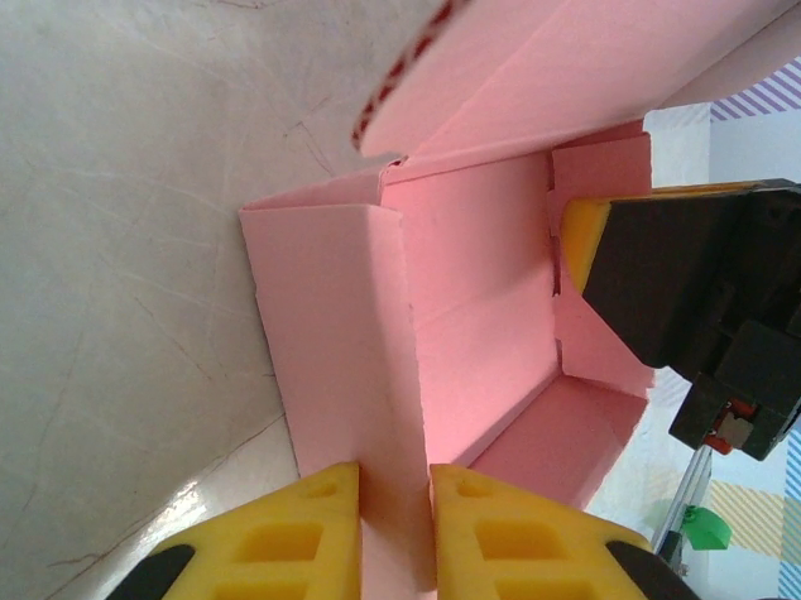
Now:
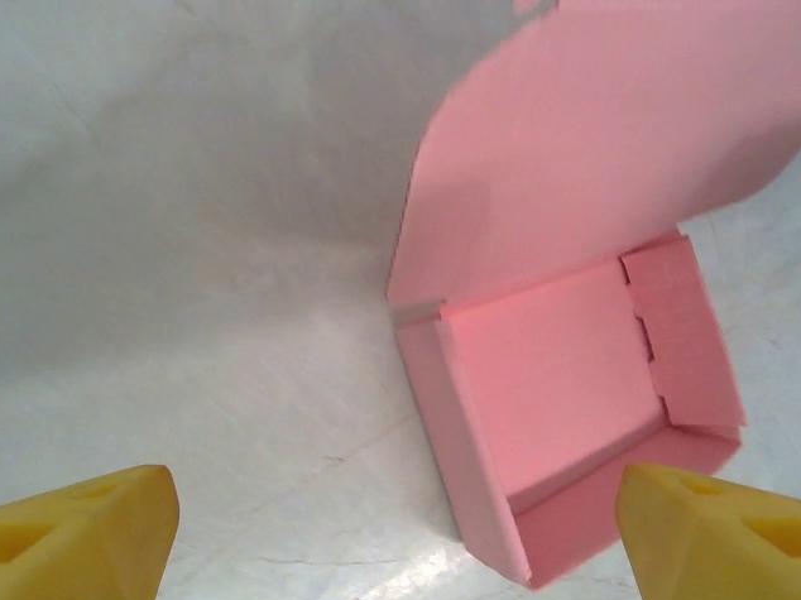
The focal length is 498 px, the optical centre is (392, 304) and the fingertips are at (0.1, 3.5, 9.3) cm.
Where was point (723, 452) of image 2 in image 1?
[631, 409]
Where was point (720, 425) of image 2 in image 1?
[625, 383]
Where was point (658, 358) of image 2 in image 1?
[564, 290]
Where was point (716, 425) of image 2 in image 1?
[620, 382]
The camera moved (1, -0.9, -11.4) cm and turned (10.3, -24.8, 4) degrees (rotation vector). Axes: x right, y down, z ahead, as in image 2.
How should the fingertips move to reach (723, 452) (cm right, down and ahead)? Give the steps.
In image 1: (631, 409)
Lens distortion: small
Corrected for the turn = (631, 409) rotated by (-10.3, 24.8, -4) degrees = (1048, 543)
Parallax in x = 1048 - 723 = 325 px
Pixels from centre = 1048 - 392 = 656 px
Depth = (focal length * move right - pixels from centre * move ahead) / parallax = (498 * 1 - 656 * (-11.4)) / 325 = (498 - (-7478.4)) / 325 = 7976.4 / 325 = 24.5 cm
Right of the camera ≈ 16.5 cm
Down from the camera ≈ 7.4 cm
From the fingertips = (right, down, depth) - fingertips = (16.5, 7.4, 24.5) - (0.1, 3.5, 9.3) = (16.4, 3.9, 15.2) cm
If I closed now, would that point be between the fingertips? no
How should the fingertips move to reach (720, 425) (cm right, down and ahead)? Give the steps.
In image 1: (625, 383)
Lens distortion: small
Corrected for the turn = (625, 383) rotated by (-10.3, 24.8, -4) degrees = (1025, 501)
Parallax in x = 1025 - 720 = 305 px
Pixels from centre = 1025 - 392 = 633 px
Depth = (focal length * move right - pixels from centre * move ahead) / parallax = (498 * 1 - 633 * (-11.4)) / 305 = (498 - (-7216.2)) / 305 = 7714.2 / 305 = 25.3 cm
Right of the camera ≈ 16.9 cm
Down from the camera ≈ 6.2 cm
From the fingertips = (right, down, depth) - fingertips = (16.9, 6.2, 25.3) - (0.1, 3.5, 9.3) = (16.8, 2.7, 16.0) cm
If I closed now, would that point be between the fingertips? no
